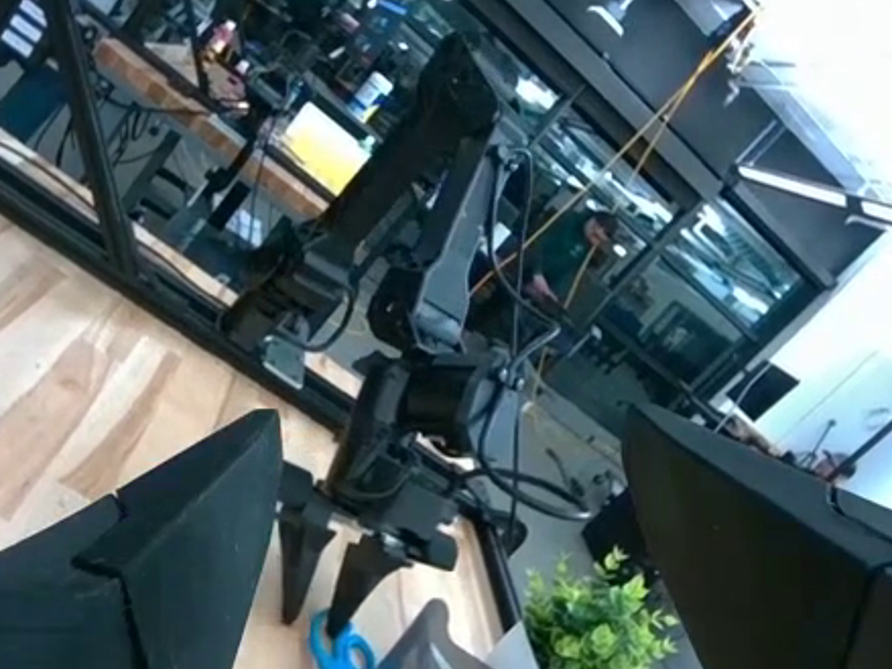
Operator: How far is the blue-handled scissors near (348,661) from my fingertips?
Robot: Around 43.1 cm to the blue-handled scissors near (348,661).
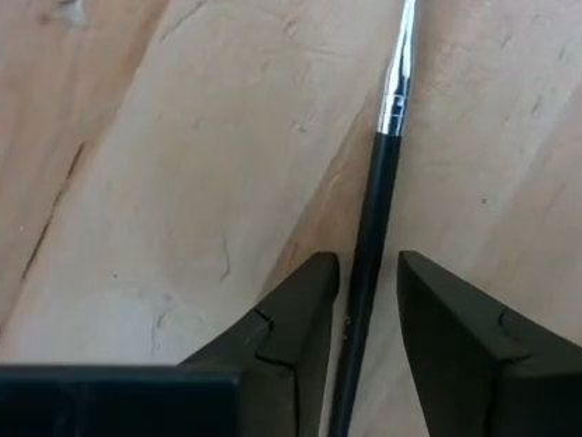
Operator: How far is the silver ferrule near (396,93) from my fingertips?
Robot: Around 4.3 cm to the silver ferrule near (396,93).
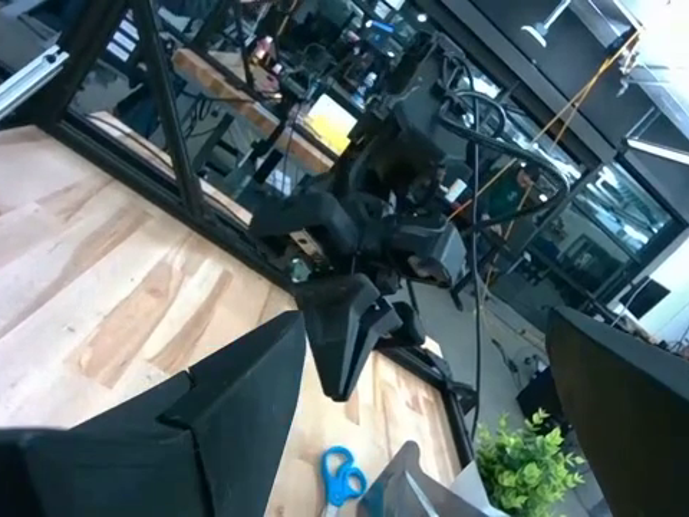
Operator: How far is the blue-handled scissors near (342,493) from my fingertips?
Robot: Around 42.3 cm to the blue-handled scissors near (342,493).
